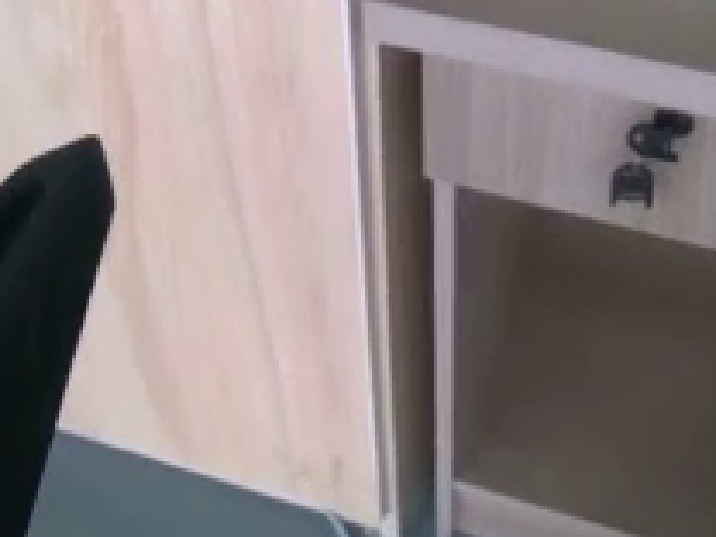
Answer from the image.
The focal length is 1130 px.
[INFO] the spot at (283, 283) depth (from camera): 0.81 meters
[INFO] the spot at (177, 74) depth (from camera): 0.69 meters
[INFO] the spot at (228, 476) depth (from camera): 1.07 meters
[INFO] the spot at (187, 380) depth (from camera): 0.96 meters
